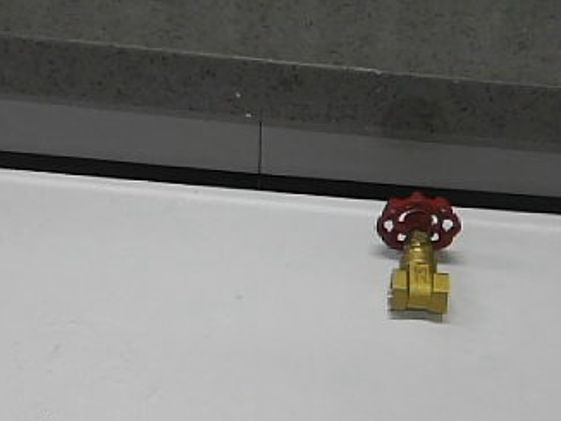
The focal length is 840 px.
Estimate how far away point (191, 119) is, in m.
0.561
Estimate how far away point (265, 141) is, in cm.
57.2
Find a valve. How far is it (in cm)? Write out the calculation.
Location: (419, 224)
Endpoints: (412, 308), (421, 195)
Size in pixels = √((421 - 412)² + (308 - 195)²) = 113 px
Physical size ≈ 7.2 cm
Distance = focal length · physical size / size in pixels = 840 · 7.2 / 113 = 53.5 cm
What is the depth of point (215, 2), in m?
0.589
